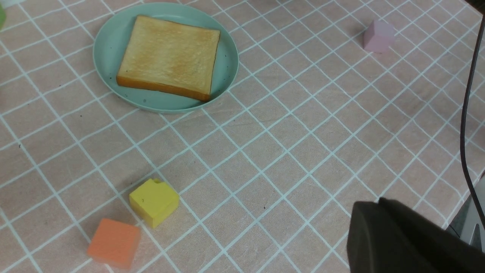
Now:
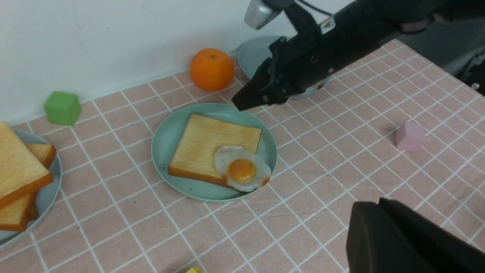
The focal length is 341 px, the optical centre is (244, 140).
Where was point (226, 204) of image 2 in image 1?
[185, 115]
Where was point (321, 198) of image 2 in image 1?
[285, 104]
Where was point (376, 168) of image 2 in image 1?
[342, 71]
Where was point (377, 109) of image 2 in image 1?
[346, 9]
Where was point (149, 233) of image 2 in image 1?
[101, 148]
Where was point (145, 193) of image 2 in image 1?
[92, 106]
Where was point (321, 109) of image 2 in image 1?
[285, 9]
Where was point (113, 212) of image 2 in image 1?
[58, 128]
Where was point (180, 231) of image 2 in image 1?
[136, 144]
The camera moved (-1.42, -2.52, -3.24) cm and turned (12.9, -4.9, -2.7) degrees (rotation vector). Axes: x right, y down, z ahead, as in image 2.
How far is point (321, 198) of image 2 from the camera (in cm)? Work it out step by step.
Same point in image 1: (285, 104)
Lens distortion: small
Corrected for the turn = (285, 104) rotated by (-12.9, 4.9, 2.7) degrees = (315, 184)
Shift in y = 184 - 198 = -14 px
Pixels from centre = 184 - 140 = 44 px
Depth = (focal length * move down - pixels from centre * move ahead) / shift = (341 * (-2.52) - 44 * (-3.24)) / (-14) = (-859.32 - (-142.56)) / (-14) = -716.76 / (-14) = 51.2 cm
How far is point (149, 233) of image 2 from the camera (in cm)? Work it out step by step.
Same point in image 1: (101, 148)
Lens distortion: small
Corrected for the turn = (101, 148) rotated by (-12.9, 4.9, 2.7) degrees = (129, 219)
Shift in x = 129 - 149 = -20 px
Pixels from centre = 129 - 244 = -115 px
Depth = (focal length * move right - pixels from centre * move ahead) / shift = (341 * (-1.42) - (-115) * (-3.24)) / (-20) = (-484.22 - 372.6) / (-20) = -856.82 / (-20) = 42.8 cm
